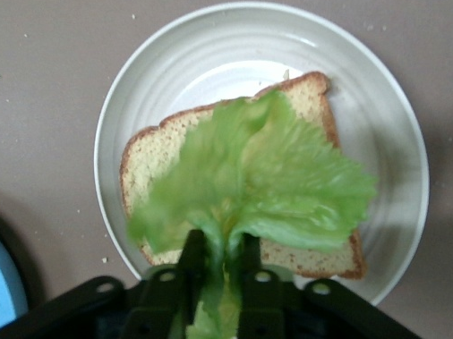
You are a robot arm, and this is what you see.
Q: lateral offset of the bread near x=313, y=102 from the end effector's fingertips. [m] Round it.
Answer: From here, 0.05 m right.
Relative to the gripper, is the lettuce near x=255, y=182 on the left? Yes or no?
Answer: No
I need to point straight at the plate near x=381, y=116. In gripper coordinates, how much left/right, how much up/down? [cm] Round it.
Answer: The alignment correction needed for the plate near x=381, y=116 in the gripper's own frame is 8 cm right and 6 cm up.
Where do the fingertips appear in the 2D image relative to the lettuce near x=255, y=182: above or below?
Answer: The fingertips appear below the lettuce near x=255, y=182 in the 2D image.
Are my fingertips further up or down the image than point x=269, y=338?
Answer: The fingertips are further up in the image.
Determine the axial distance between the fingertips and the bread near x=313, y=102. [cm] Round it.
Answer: Roughly 3 cm ahead of the tips.
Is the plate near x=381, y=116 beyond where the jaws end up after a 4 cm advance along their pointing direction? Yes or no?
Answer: No
